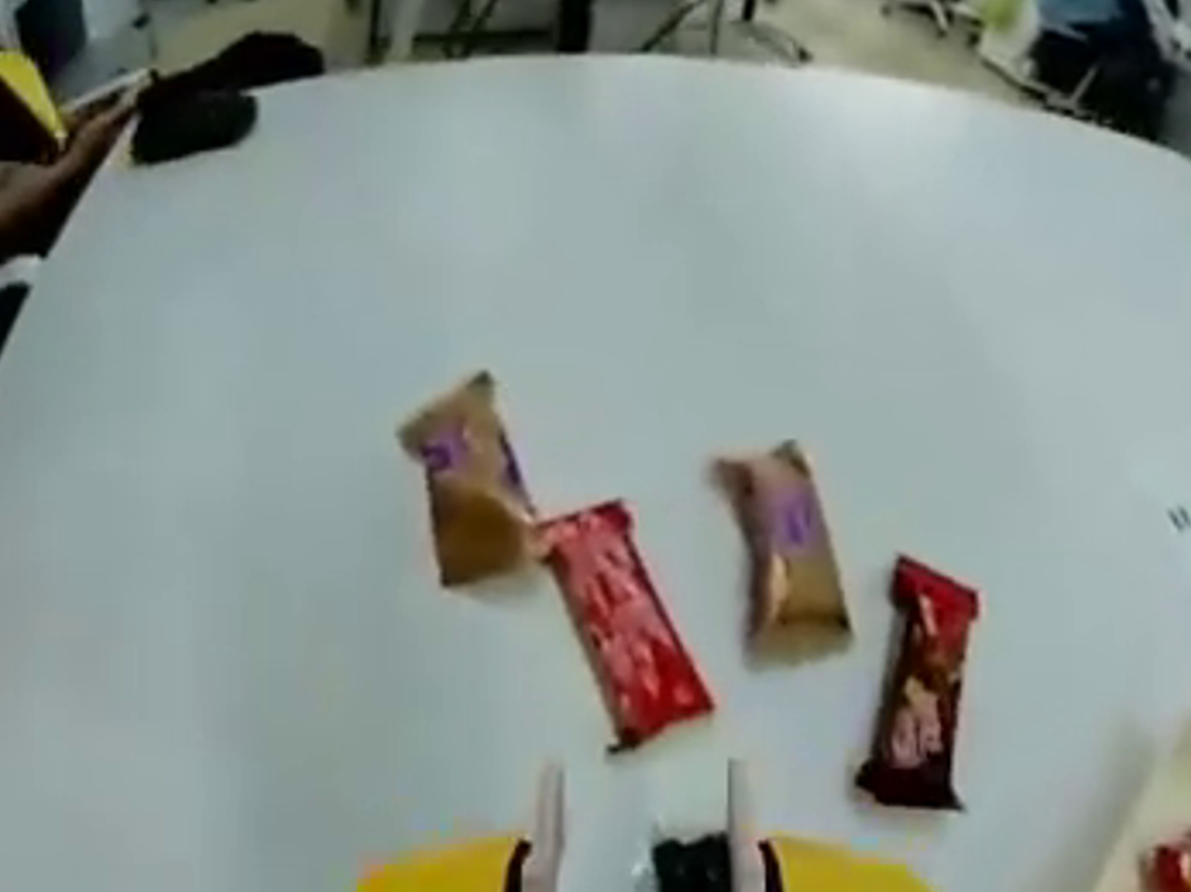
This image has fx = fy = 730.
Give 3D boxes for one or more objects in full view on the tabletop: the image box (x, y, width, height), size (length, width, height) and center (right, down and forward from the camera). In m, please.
- brown snack packet: [398, 371, 137, 216], [0.076, 0.035, 0.025], [-0.045, 0.011, 0.251] m
- brown snack packet: [714, 443, 137, 212], [0.078, 0.033, 0.020], [0.064, 0.032, 0.247] m

